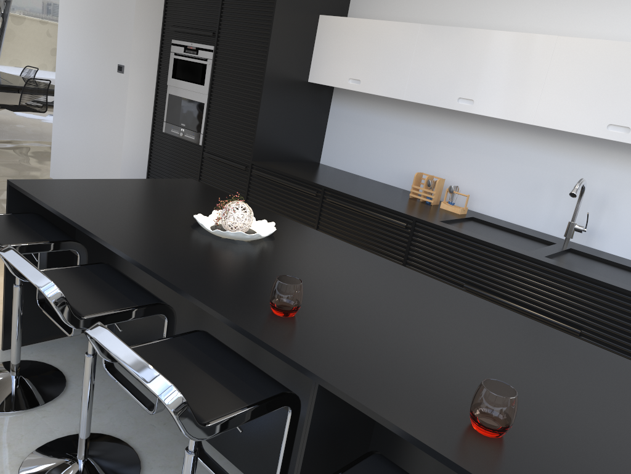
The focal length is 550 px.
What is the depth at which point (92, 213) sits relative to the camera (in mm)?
2202

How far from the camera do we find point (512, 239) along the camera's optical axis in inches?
131

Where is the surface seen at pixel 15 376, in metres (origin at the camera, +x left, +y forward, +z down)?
(1.31, 2.39, 0.61)

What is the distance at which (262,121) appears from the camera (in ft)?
13.8

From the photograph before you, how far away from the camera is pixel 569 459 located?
117 centimetres

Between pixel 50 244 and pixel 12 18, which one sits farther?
pixel 12 18

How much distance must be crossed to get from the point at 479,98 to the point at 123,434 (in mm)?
2800

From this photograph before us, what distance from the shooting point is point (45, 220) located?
93.6 inches

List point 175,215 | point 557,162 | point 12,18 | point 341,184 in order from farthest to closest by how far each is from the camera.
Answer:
1. point 12,18
2. point 341,184
3. point 557,162
4. point 175,215

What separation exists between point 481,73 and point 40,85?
688 centimetres

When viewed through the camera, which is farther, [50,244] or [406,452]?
[50,244]

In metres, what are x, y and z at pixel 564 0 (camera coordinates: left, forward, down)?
(-1.57, 3.44, -1.48)

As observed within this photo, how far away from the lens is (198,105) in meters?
4.63

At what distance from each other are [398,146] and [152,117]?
2.34 metres

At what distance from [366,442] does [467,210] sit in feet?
8.53

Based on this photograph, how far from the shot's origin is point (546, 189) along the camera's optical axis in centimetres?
361

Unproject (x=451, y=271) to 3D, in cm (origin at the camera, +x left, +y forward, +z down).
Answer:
(-80, 322, 20)

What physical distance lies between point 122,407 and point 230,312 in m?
1.20

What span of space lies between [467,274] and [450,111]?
143 cm

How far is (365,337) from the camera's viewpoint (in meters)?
1.56

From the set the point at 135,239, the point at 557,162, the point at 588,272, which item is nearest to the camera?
the point at 135,239

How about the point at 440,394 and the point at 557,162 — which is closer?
the point at 440,394

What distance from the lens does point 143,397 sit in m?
2.03
